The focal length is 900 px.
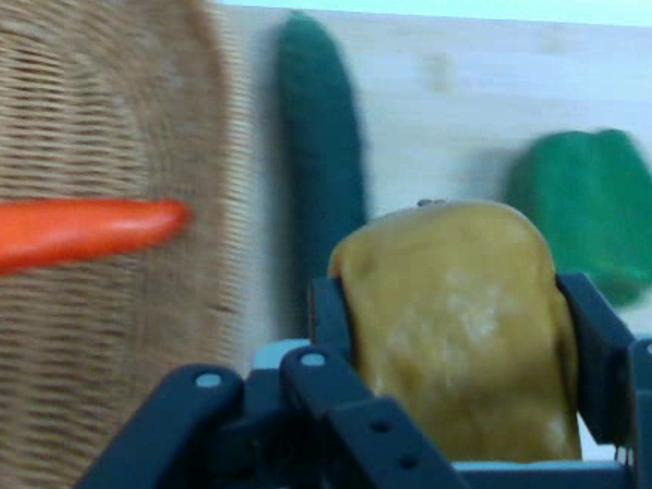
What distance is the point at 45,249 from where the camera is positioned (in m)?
0.368

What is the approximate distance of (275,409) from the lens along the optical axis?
0.455 feet

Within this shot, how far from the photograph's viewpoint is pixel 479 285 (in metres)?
0.170

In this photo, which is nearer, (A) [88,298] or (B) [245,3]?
(A) [88,298]

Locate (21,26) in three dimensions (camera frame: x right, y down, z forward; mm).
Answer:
(-146, -105, 430)

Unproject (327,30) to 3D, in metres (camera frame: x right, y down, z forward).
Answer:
(0.001, -0.104, 0.434)

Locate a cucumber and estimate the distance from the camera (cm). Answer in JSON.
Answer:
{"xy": [321, 146], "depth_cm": 40.6}

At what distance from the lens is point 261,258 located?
1.375 feet

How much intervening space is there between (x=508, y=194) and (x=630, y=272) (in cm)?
7.4

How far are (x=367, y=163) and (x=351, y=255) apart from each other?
23.7 centimetres

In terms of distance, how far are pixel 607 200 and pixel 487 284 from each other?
241mm

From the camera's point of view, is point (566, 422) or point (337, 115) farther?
point (337, 115)

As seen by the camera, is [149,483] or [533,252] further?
[533,252]

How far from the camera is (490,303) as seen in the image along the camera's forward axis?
0.168m

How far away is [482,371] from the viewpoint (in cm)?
16.2

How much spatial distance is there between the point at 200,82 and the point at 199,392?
27.9 centimetres

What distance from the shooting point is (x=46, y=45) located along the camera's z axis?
0.429 m

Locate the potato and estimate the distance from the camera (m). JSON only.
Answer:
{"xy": [466, 333], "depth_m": 0.165}

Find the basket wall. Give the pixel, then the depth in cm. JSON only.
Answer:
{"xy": [18, 55], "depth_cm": 42.8}

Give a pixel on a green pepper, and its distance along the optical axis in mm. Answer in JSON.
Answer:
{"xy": [587, 206], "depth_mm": 389}

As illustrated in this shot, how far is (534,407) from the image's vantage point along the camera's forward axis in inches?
6.38
